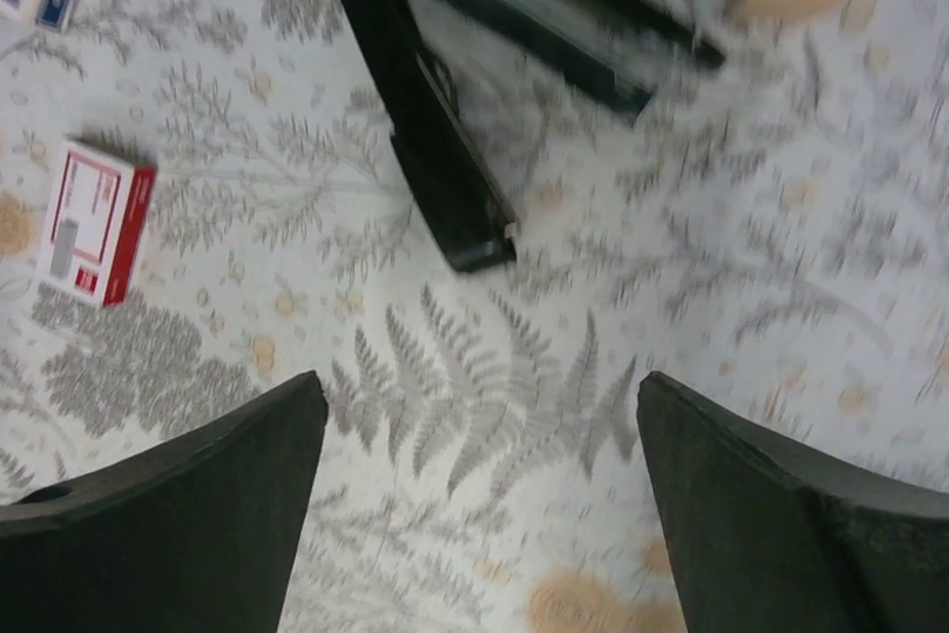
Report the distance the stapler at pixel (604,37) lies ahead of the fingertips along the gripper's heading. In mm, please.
147 mm
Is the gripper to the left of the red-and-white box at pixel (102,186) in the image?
no
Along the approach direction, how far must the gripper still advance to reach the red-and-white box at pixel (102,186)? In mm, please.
124 mm
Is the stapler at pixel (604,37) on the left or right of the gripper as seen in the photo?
right
